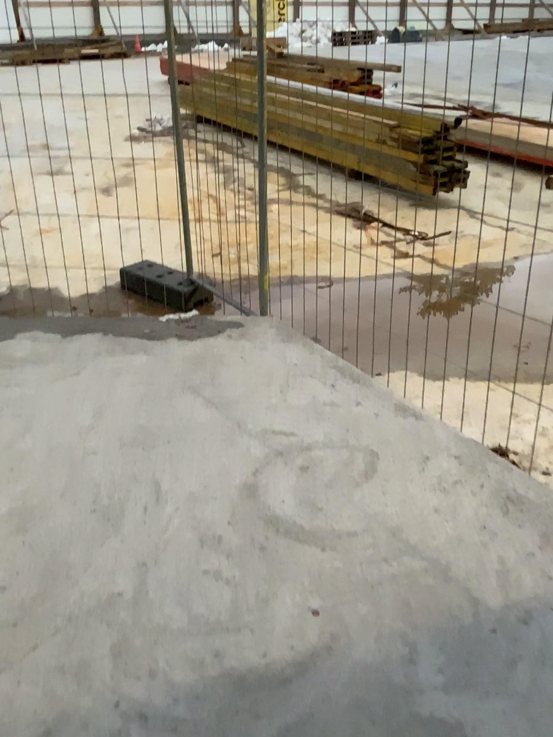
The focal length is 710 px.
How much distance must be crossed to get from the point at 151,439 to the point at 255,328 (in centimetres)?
112

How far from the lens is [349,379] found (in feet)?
10.1

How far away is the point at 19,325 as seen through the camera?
384cm

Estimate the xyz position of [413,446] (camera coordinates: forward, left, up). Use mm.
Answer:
(2559, -490, -277)

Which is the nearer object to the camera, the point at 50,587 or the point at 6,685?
the point at 6,685

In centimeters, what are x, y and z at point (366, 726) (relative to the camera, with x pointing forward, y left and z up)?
(155, -19, -76)

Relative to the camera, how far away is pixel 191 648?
1775mm

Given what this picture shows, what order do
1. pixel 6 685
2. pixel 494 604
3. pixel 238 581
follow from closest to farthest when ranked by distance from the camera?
pixel 6 685 → pixel 494 604 → pixel 238 581

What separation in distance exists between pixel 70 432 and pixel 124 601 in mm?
987

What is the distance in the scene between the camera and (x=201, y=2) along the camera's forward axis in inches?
131

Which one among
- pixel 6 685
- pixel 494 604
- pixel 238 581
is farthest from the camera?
pixel 238 581

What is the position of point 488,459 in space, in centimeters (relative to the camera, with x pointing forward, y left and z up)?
(244, -72, -31)

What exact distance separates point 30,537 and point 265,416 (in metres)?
0.99

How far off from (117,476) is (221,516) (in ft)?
1.48

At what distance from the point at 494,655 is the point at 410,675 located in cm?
21

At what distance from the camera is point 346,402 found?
2893 mm

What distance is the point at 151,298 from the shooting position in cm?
385

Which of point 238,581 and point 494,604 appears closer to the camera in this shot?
point 494,604

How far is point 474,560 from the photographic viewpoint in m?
2.00

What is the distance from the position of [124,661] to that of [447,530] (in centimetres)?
97

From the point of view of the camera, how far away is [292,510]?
225cm

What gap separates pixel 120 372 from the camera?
3.25 meters
